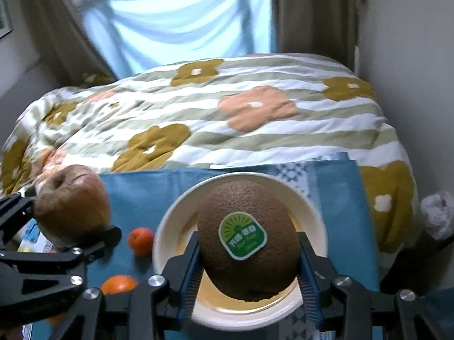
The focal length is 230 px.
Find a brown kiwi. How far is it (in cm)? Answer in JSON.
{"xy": [249, 250], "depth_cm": 9.2}
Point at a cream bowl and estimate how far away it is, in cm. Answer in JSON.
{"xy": [170, 235], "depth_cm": 27.0}
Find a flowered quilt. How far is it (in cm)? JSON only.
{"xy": [210, 121], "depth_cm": 76.2}
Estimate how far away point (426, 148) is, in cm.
66.1
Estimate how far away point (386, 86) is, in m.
0.88
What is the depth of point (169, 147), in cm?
70.9
